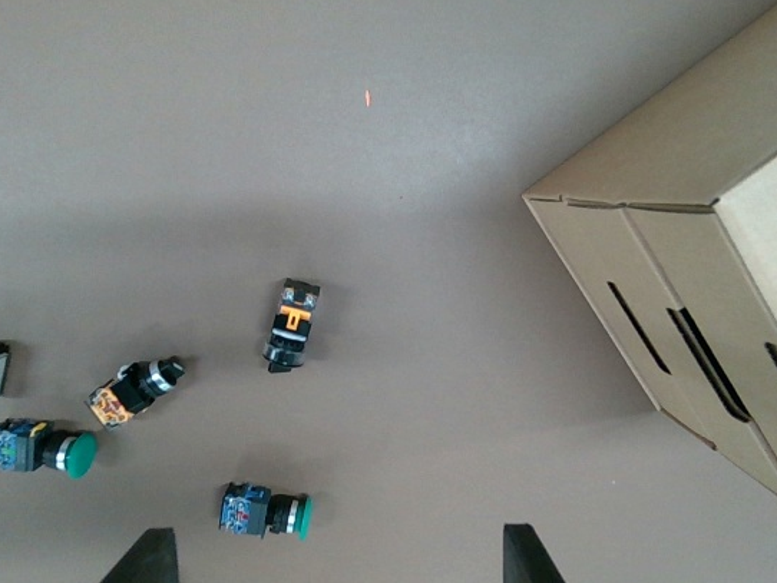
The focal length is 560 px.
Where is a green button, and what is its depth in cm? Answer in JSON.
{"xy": [82, 451], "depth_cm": 47.0}
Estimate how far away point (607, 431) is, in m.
0.519
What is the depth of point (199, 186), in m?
0.442
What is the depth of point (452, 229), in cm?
46.2
